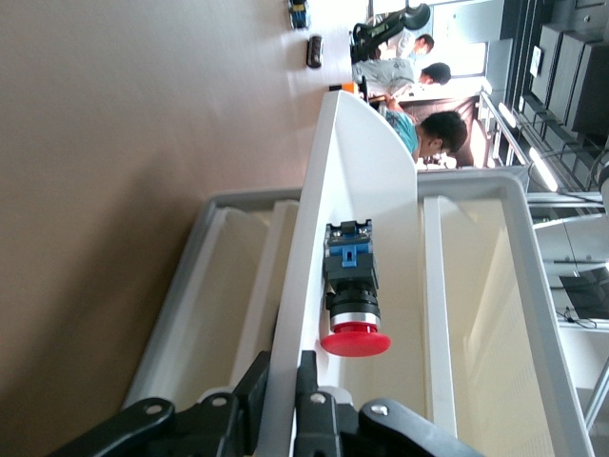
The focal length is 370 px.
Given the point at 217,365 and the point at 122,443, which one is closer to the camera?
the point at 122,443

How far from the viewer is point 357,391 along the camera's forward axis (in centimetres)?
28.0

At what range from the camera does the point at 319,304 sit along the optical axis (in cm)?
19.3

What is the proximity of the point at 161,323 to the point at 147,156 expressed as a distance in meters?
0.133

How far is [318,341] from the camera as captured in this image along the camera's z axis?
7.61 inches

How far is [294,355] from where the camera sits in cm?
14.6

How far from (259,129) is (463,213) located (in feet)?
0.989

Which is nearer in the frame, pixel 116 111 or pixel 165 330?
pixel 116 111

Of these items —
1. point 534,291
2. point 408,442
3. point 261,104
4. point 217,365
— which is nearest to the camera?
point 408,442

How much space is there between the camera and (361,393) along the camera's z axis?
283mm

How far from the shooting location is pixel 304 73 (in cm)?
72.8

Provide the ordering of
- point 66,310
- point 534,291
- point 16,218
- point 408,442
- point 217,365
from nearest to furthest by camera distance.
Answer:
point 408,442 < point 16,218 < point 66,310 < point 534,291 < point 217,365

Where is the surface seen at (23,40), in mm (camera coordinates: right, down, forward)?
(-153, -104, 198)

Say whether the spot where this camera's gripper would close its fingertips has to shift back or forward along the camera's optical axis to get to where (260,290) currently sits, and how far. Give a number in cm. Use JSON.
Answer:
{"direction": "forward", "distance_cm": 12.9}

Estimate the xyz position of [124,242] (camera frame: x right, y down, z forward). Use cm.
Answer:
(-13.3, 0.7, 26.6)

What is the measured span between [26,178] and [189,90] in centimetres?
18.7

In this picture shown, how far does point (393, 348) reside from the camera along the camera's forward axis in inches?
11.89

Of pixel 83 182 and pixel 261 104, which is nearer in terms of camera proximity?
pixel 83 182

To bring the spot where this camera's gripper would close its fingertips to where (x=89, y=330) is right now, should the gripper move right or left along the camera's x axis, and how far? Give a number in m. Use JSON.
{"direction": "left", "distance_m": 0.131}

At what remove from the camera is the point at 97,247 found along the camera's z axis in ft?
0.797

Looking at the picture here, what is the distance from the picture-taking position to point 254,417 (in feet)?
0.415

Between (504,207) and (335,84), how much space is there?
2.763 ft

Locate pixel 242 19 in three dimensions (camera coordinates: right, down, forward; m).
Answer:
(-0.081, -0.264, 0.454)

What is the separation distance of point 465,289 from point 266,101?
0.368 meters

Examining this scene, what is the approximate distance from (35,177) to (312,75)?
678mm

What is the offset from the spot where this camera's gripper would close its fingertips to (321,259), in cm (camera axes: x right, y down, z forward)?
(1.8, -4.8, 3.5)

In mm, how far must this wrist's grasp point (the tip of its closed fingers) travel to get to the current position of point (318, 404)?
52
